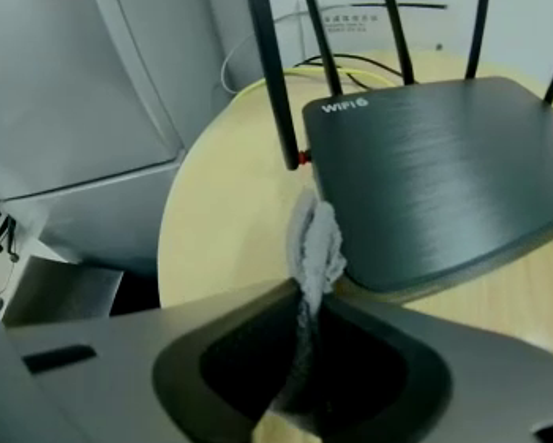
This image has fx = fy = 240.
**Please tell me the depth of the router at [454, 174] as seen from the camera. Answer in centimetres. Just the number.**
11.9

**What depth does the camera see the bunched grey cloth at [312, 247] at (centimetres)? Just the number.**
11.2

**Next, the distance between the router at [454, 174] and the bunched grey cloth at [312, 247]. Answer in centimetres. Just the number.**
9.8

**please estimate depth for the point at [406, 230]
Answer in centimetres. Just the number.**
11.0

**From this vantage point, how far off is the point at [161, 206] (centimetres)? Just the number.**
38.2

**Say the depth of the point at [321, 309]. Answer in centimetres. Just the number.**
10.4

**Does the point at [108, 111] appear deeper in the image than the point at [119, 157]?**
no

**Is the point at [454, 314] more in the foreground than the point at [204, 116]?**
yes

